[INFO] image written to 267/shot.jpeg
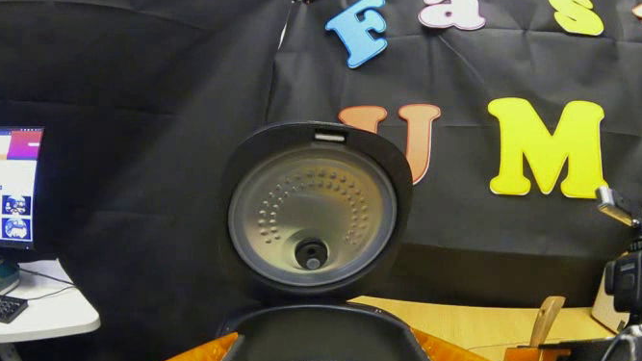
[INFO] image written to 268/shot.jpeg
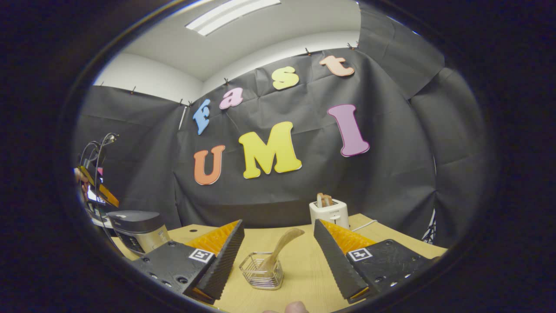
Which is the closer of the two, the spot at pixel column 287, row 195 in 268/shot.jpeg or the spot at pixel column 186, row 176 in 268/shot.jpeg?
The spot at pixel column 287, row 195 in 268/shot.jpeg.
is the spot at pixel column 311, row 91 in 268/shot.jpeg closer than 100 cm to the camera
yep
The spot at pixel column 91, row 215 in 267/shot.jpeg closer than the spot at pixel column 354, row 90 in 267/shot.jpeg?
yep
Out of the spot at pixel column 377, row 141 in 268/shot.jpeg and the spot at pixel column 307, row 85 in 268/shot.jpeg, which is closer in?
The spot at pixel column 377, row 141 in 268/shot.jpeg.
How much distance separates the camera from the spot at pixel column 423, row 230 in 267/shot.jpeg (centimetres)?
It's roughly 75.8 cm from the lens.
